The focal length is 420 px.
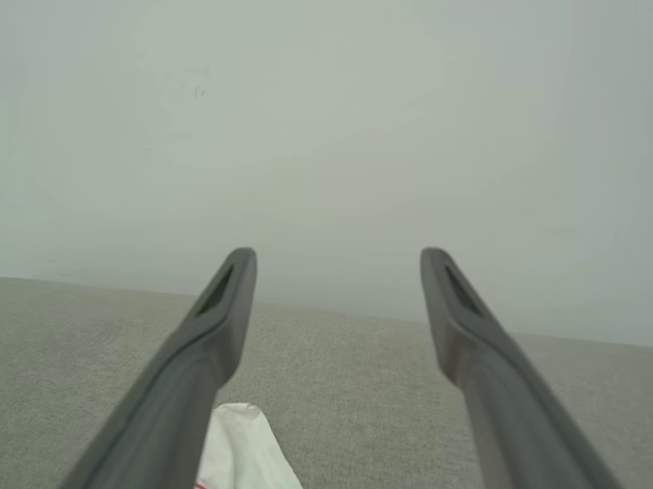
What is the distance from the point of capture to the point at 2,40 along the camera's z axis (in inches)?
26.73

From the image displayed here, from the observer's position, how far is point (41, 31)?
656 millimetres

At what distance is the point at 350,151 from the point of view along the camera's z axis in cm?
60.7

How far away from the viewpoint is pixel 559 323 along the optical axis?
24.41 inches

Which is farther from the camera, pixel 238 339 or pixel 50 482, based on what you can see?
pixel 50 482

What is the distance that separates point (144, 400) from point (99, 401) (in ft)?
1.061

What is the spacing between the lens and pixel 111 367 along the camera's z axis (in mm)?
376

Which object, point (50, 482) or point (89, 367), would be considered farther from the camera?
point (89, 367)

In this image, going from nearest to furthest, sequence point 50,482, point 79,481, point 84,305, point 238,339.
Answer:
point 79,481, point 238,339, point 50,482, point 84,305

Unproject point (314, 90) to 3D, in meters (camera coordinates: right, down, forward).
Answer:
(-0.017, -0.223, 0.589)

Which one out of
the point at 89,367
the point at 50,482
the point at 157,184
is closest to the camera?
the point at 50,482

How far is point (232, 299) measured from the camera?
9.1cm

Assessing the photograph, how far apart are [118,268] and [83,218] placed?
11.2 centimetres

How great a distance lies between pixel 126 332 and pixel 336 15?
18.79 inches

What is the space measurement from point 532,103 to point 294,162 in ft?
1.121

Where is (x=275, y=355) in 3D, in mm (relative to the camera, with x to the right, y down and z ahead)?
(-49, 107, 399)

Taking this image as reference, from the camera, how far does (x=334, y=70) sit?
574 mm

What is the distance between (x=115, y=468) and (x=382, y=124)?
0.573 meters

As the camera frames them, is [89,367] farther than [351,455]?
Yes

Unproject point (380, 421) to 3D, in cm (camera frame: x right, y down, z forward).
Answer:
(4.1, 13.5, 31.5)

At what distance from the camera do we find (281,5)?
0.562 meters

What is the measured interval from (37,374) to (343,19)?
540 millimetres

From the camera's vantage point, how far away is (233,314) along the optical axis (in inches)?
3.47
